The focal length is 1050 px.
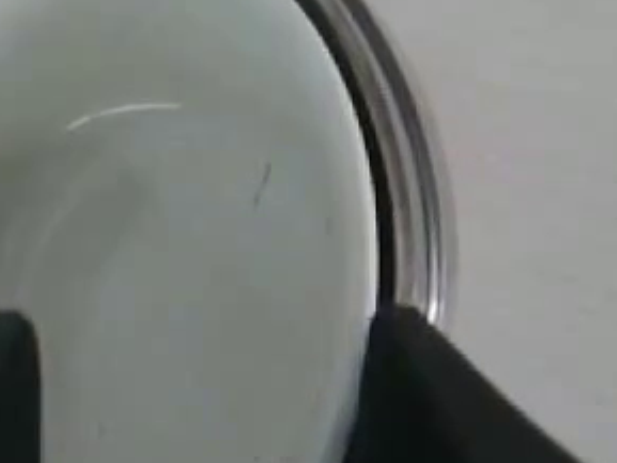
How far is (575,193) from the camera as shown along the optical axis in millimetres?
215

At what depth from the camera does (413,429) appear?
3.92 inches

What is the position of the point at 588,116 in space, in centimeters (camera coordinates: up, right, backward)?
(2.3, 5.5, -21.5)

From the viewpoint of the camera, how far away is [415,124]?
0.224 metres

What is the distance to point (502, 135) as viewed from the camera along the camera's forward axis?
0.219m

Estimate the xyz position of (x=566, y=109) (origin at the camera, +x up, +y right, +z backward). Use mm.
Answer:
(25, 51, -216)

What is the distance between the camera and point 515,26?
0.219 meters

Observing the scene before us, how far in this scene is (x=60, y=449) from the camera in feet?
0.525

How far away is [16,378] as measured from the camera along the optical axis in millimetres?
103

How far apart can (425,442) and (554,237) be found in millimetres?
128

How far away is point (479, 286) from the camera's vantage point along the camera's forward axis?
22.1 cm

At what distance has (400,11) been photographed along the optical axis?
0.740ft

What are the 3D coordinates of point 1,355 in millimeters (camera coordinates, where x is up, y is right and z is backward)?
(-12, -30, -102)
